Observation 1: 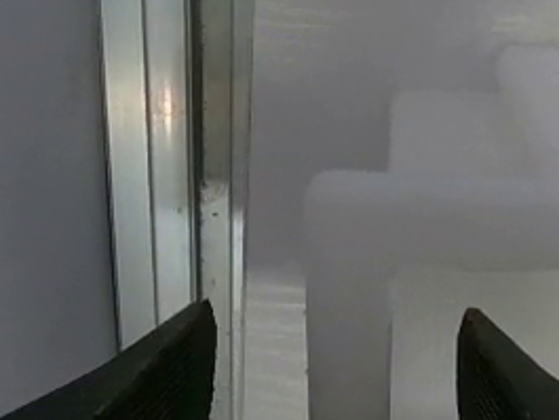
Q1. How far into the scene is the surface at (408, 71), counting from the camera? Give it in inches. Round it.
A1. 6

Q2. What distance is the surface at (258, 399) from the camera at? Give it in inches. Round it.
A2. 8

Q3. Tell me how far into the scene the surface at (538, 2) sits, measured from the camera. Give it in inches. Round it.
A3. 6

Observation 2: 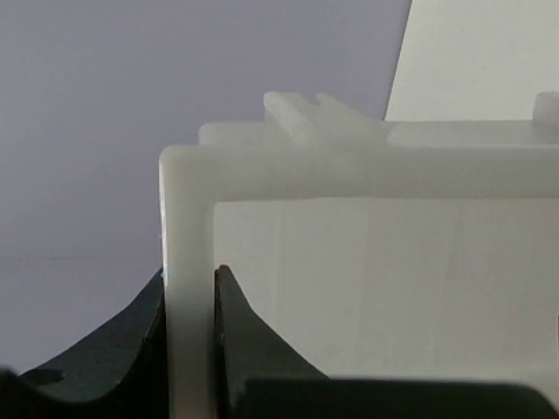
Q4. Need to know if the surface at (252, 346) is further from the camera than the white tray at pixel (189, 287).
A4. No.

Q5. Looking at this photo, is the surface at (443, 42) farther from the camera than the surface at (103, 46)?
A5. No.

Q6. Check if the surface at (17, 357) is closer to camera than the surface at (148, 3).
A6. No.

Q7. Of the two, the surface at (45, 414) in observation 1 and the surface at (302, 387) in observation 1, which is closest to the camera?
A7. surface at (45, 414) in observation 1

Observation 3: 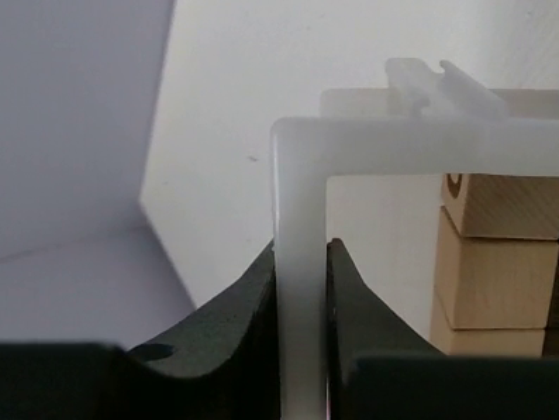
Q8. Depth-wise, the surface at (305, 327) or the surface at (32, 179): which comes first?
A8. surface at (305, 327)

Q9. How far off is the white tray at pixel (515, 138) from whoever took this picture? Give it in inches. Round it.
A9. 4

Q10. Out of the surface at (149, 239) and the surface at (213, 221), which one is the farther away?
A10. surface at (149, 239)

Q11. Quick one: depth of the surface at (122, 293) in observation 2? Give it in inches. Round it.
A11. 30

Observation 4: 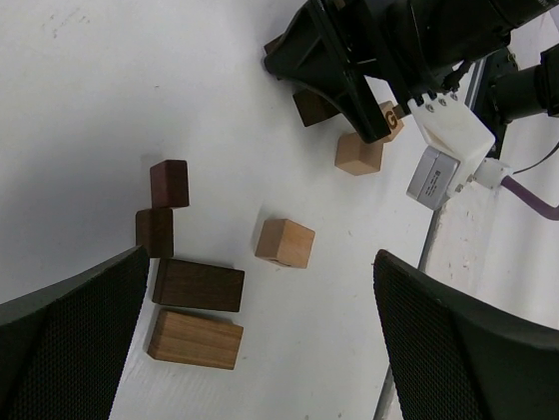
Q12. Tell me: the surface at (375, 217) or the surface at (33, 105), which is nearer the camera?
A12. surface at (33, 105)

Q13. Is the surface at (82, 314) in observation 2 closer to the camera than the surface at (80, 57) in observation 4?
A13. No.

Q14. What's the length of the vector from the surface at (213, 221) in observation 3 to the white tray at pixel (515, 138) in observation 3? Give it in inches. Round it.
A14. 19

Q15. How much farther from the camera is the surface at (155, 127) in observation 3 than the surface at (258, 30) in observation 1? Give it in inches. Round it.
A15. 18

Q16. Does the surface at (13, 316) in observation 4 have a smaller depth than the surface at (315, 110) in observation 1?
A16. Yes.

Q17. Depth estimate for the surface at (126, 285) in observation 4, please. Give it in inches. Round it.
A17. 5

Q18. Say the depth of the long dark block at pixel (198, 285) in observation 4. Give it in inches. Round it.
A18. 10

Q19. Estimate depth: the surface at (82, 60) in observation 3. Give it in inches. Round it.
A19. 20

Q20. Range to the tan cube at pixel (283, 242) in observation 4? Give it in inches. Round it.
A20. 11

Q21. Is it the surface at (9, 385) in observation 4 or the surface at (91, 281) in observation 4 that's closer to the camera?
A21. surface at (9, 385) in observation 4

